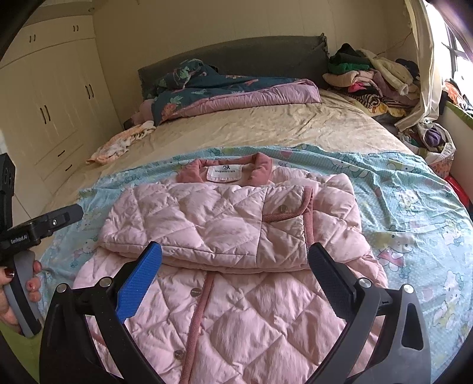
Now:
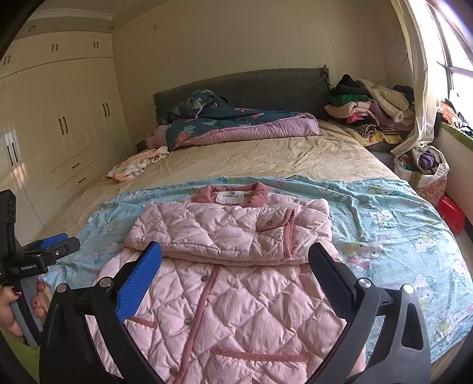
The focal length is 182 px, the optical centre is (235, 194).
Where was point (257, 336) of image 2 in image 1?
[274, 378]
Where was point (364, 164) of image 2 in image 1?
[375, 135]
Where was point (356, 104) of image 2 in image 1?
[358, 73]
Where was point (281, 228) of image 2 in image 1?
[300, 218]
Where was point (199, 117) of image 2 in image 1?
[187, 87]
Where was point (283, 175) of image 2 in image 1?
[288, 144]
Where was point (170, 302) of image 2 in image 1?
[152, 327]
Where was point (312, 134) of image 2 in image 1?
[313, 101]
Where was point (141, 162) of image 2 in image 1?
[125, 140]
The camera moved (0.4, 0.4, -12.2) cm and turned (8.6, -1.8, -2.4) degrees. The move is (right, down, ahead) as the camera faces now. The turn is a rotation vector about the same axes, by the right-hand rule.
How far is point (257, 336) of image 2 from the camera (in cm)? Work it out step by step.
In image 1: (274, 378)
Lens distortion: too large to triangulate
Depth ≈ 20.2 cm
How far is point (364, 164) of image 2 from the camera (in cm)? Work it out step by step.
In image 1: (375, 135)
Lens distortion: too large to triangulate
Depth ≈ 68.7 cm
